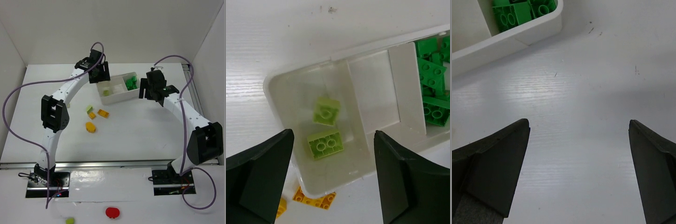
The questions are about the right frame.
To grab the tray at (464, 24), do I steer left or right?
left
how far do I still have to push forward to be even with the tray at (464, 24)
18.6 cm more.
